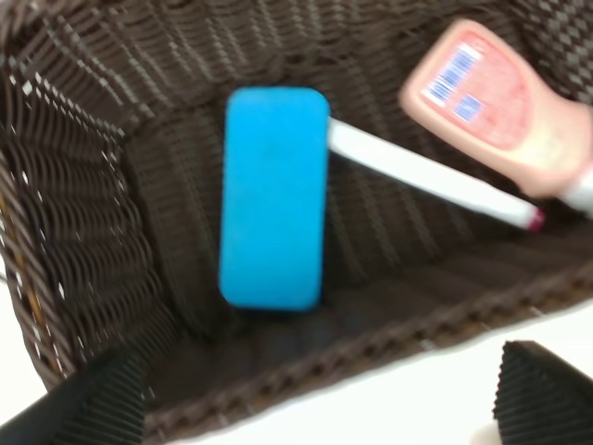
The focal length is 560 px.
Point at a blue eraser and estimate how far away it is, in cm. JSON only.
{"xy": [276, 197], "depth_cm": 28.1}
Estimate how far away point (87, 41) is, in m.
0.255
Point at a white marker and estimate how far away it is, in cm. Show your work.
Position in the image: (426, 175)
Endpoints: (427, 192), (439, 163)
Size in pixels = √((439 - 427)² + (192 - 163)²) = 31 px
True size ≈ 1.6 cm
Depth = focal length × true size / size in pixels = 560 × 1.6 / 31 = 28.9 cm
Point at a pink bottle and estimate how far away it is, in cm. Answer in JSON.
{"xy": [497, 101], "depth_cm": 28.2}
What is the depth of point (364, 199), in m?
0.312
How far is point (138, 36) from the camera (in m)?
0.262
